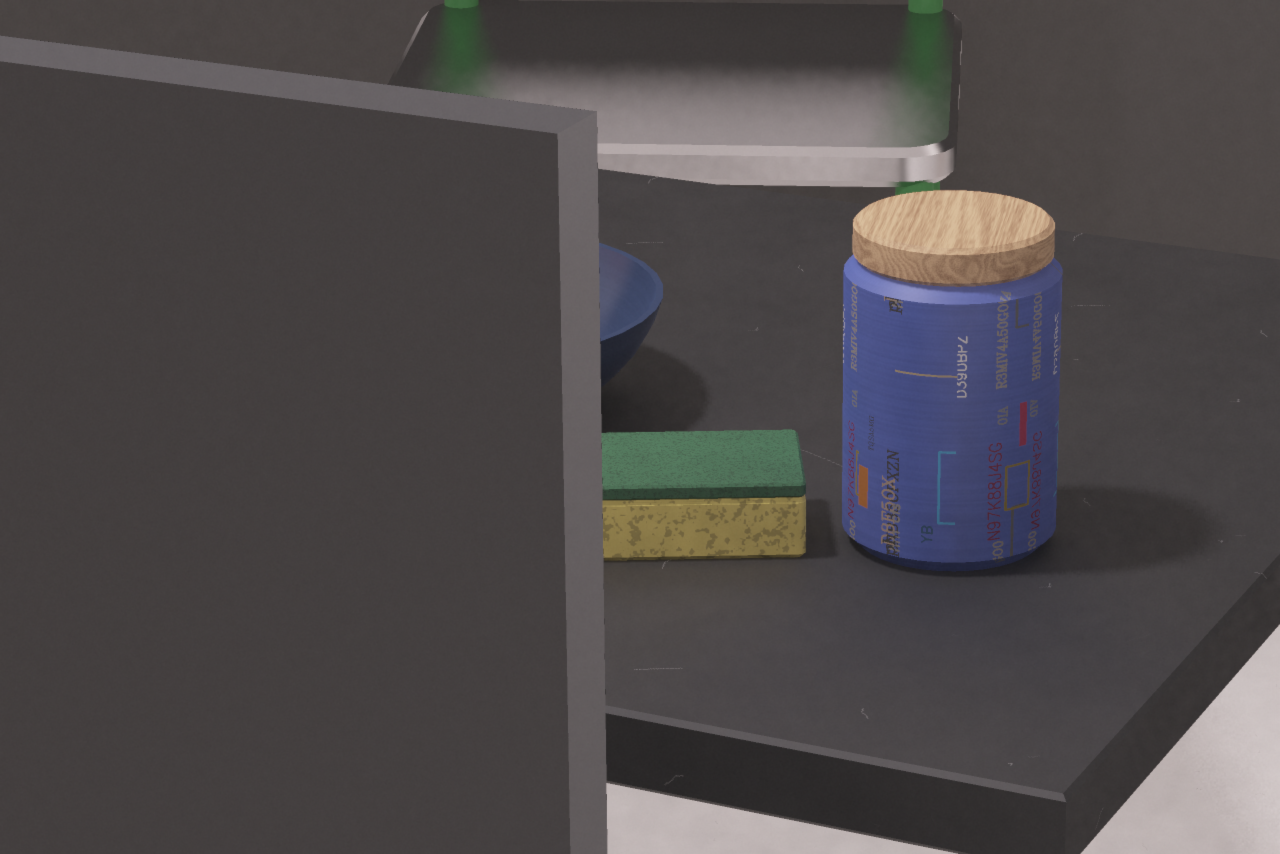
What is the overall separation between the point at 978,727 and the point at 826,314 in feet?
1.451

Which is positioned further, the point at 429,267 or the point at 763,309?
the point at 763,309

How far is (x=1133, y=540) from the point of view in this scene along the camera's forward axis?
5.247ft

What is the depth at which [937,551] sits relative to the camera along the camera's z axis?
1.563m

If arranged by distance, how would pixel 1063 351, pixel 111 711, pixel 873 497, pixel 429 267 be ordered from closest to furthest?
pixel 429 267 → pixel 111 711 → pixel 873 497 → pixel 1063 351

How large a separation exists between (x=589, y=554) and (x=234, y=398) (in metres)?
0.095

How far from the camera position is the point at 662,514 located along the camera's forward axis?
157.7 centimetres

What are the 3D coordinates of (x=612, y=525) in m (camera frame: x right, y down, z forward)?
(-0.010, 0.037, 1.578)

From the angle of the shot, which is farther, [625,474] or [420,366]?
[625,474]

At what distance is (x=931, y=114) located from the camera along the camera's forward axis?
122.38 inches

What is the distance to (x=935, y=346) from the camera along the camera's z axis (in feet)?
5.037

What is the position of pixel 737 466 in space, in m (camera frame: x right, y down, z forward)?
(0.037, 0.015, 1.591)

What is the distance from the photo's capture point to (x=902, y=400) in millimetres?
1548

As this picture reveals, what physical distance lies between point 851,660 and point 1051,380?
0.144 metres

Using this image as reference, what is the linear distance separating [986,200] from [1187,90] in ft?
8.086

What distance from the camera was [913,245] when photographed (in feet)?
5.022

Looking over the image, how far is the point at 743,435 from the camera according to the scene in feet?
5.324
